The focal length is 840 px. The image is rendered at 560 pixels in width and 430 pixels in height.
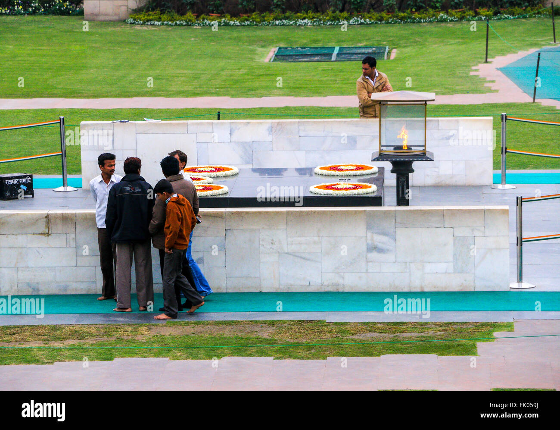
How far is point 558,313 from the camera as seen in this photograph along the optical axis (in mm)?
9859

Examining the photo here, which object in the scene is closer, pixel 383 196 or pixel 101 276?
pixel 101 276

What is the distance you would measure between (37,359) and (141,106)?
62.3 ft

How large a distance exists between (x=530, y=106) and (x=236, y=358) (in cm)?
1941

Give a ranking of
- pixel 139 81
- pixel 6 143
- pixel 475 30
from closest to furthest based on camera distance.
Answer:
pixel 6 143 < pixel 139 81 < pixel 475 30

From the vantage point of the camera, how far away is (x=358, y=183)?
557 inches

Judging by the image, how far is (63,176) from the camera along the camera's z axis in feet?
57.6

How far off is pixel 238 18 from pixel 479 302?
118ft

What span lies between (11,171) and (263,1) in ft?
93.3

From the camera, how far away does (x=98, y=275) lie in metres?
11.3

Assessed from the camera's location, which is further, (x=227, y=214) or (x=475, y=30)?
(x=475, y=30)

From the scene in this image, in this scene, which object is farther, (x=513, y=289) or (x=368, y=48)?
(x=368, y=48)

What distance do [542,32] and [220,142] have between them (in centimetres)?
2595

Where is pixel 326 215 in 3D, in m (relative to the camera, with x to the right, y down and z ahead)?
(0.60, 0.01, 10.90)

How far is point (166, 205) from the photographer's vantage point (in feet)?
33.4

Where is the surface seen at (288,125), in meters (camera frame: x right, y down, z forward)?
(0.17, -1.85, 17.34)

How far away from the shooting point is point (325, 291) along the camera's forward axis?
11.2 meters

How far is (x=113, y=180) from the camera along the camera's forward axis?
36.5 feet

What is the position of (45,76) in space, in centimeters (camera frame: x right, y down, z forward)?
(-925, -548, 3319)

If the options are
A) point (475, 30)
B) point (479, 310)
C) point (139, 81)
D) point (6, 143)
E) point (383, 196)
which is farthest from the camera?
point (475, 30)

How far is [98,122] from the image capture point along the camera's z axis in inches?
690
